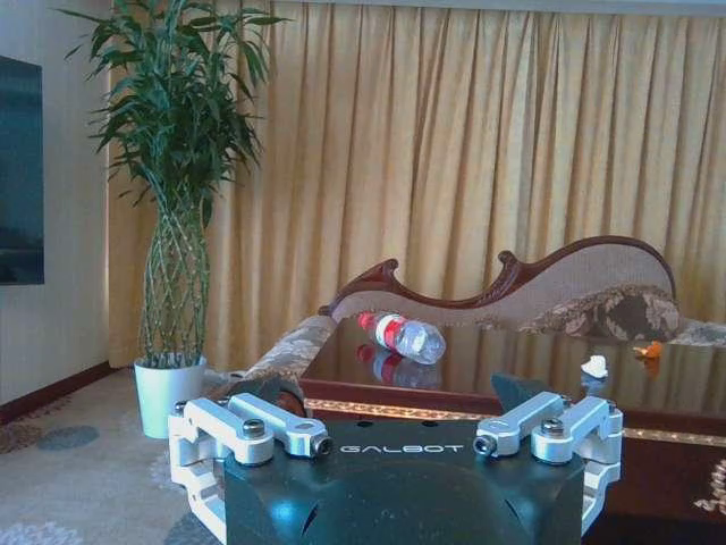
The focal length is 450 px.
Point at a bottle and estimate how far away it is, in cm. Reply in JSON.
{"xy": [414, 340], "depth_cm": 71.9}
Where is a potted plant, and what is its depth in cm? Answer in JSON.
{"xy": [175, 116], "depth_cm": 192.0}
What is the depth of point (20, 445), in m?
1.94
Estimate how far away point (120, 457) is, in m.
1.91
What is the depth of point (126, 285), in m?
2.82
